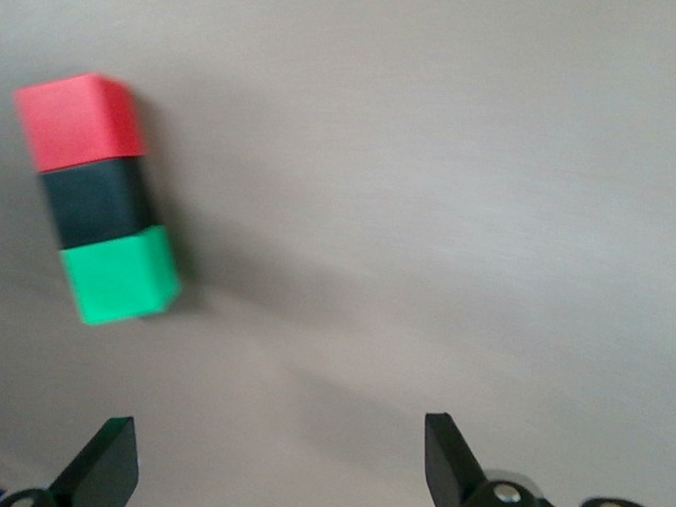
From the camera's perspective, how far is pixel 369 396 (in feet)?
0.886

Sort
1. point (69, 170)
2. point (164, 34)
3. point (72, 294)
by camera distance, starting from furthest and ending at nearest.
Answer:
1. point (72, 294)
2. point (164, 34)
3. point (69, 170)

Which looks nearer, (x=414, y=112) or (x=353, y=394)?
(x=414, y=112)

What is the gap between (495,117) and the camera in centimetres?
24.4

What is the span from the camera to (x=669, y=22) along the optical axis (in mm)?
239

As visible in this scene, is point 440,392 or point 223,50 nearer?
point 223,50

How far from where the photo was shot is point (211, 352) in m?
0.260

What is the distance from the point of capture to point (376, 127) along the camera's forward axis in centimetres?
24.2

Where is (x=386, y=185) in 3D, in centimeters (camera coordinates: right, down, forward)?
(2.4, -3.4, 24.8)

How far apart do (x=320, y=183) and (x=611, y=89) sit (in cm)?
15.0

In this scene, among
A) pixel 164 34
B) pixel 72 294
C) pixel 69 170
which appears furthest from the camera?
pixel 72 294

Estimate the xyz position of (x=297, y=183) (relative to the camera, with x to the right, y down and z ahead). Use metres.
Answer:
(-0.021, -0.035, 0.245)

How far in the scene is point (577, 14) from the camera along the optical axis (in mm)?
236

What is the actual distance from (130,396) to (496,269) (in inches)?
8.18

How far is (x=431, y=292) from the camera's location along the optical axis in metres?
0.260

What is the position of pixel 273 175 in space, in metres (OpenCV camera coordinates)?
(-0.033, -0.039, 0.244)

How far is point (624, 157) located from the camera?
0.824ft

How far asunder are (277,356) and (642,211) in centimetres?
20.4

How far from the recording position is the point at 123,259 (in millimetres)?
214

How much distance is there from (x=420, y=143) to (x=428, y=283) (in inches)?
2.82

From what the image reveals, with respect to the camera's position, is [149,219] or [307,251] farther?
[307,251]

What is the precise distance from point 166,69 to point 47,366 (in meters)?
0.170

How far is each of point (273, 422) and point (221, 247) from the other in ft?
0.332
